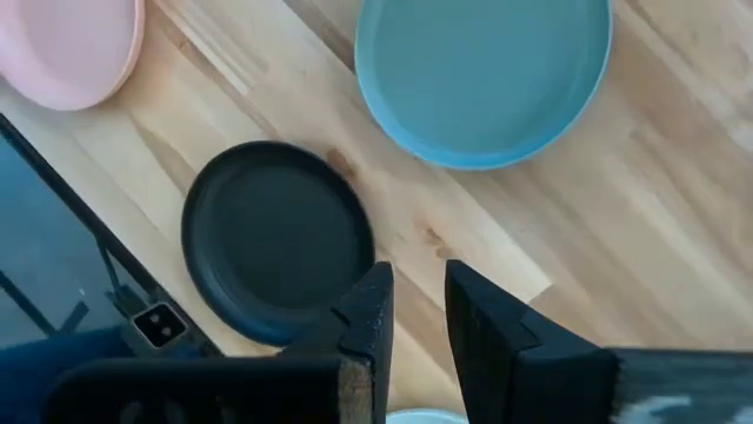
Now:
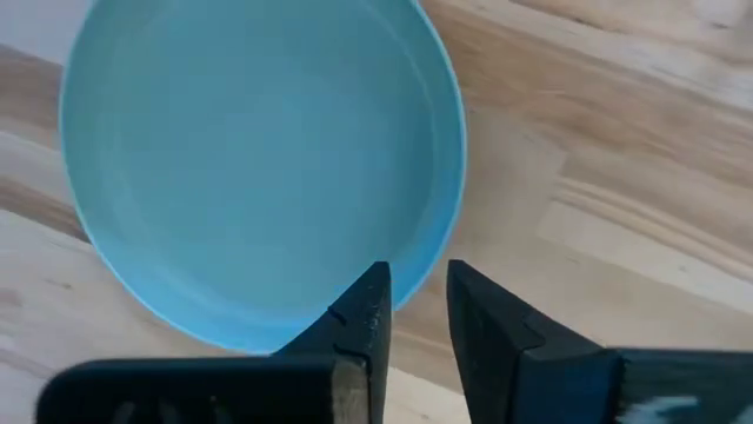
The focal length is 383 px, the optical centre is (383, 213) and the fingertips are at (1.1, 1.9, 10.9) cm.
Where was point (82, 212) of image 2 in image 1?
[357, 50]
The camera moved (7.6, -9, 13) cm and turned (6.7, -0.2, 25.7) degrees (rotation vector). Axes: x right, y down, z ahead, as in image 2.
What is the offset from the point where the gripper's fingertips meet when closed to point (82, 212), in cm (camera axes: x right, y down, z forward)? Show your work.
Same point in image 1: (357, 50)
Lens distortion: small
Without the rotation = (357, 50) rotated by (-6.7, 0.2, -25.7) degrees = (303, 125)
Disparity in x = 303 − 82 = 221 px
Pixels from centre = 303 − 383 = -80 px
Depth = (focal length × move right − pixels from centre × move ahead) / disparity = (383 × 7.6 − (-80) × 13) / 221 = (2910.8 − (-1040)) / 221 = 3950.8 / 221 = 17.9 cm
Right of the camera ≈ -14.3 cm
Down from the camera ≈ 0.0 cm
From the fingertips = (right, down, depth) − fingertips = (-14.3, 0.0, 17.9) − (1.1, 1.9, 10.9) = (-15.4, -1.9, 7.0) cm
Is that point where the fingertips would close? no
